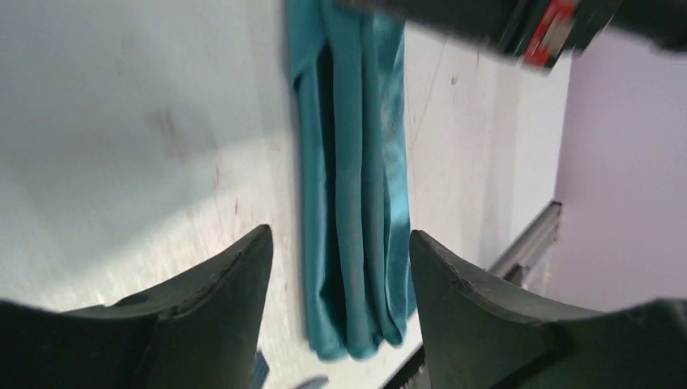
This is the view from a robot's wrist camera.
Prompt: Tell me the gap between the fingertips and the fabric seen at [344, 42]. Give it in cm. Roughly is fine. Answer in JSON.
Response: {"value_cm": 10}

